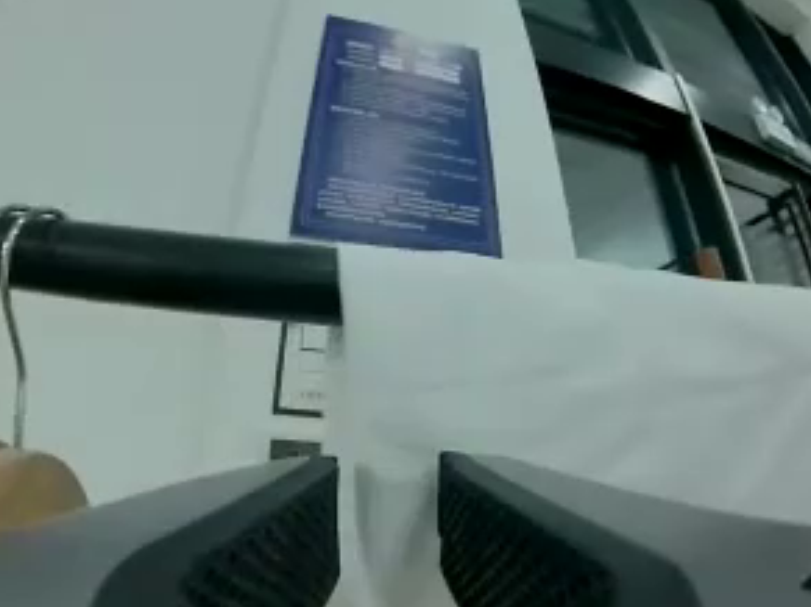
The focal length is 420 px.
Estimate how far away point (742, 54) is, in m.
2.512
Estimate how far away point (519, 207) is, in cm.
64.6
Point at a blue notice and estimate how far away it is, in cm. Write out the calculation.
Location: (394, 168)
Opposite edges: (307, 124), (489, 152)
Size in pixels = √((489 − 307)² + (152 − 124)²) = 184 px
Physical size ≈ 29.1 cm
Depth = focal length × physical size / size in pixels = 420 × 29.1 / 184 = 66.4 cm
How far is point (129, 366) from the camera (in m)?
0.422
